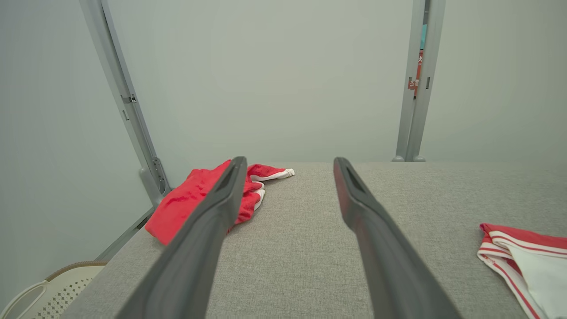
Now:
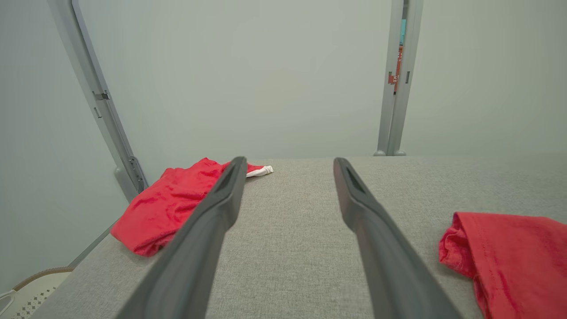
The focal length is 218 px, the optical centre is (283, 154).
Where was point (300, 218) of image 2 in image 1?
[324, 220]
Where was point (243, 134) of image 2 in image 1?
[262, 138]
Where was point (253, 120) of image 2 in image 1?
[272, 124]
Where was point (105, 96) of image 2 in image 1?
[132, 100]
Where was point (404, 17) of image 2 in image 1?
[425, 22]
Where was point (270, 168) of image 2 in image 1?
[292, 171]
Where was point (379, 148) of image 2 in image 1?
[398, 153]
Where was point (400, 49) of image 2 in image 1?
[421, 53]
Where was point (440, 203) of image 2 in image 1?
[465, 209]
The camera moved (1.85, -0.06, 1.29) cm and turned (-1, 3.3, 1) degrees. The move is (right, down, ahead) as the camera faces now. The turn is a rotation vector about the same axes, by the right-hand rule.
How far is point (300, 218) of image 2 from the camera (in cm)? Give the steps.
Match in image 1: (324, 220)
Lens distortion: small
With the camera's turn undone = (324, 220) rotated by (1, -3.3, -1) degrees = (312, 215)
Parallax in x = 312 - 300 = 12 px
Pixels from centre = 312 - 283 = 29 px
Depth = (focal length × move right - pixels from centre × move ahead) / parallax = (218 × 1.85 - 29 × 1.29) / 12 = (403.3 - 37.41) / 12 = 365.89 / 12 = 30.5 cm
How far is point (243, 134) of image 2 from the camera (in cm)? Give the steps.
Match in image 1: (262, 138)
Lens distortion: small
With the camera's turn undone = (262, 138) rotated by (1, -3.3, -1) degrees = (249, 135)
Parallax in x = 249 - 243 = 6 px, too small to triangulate
Depth by eye ≈ 80.0 cm
